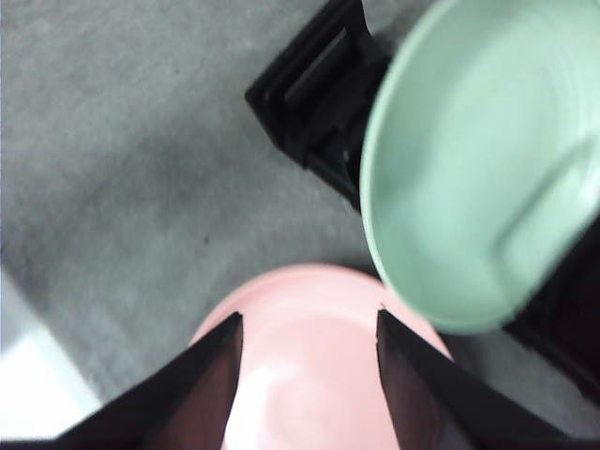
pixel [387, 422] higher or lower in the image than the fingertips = lower
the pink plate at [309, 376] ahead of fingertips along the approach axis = 149 mm
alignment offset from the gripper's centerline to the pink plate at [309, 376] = 1 mm to the right, then 149 mm down
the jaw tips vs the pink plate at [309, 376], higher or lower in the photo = higher
